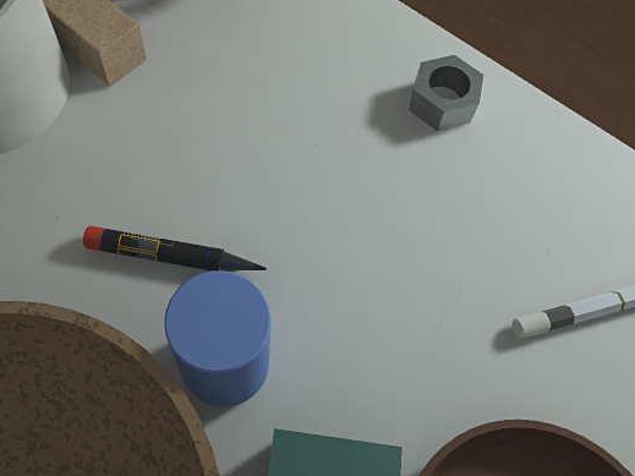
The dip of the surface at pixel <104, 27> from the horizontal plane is 0°.
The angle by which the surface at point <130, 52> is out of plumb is 0°.
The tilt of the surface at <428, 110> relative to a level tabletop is 90°.
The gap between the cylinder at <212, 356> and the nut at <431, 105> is 14.2 cm.
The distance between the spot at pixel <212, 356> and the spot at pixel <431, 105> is 18.0 cm.
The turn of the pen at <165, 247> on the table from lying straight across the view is 9°.
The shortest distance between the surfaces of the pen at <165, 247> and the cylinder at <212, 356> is 2.2 cm.
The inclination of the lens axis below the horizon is 64°.
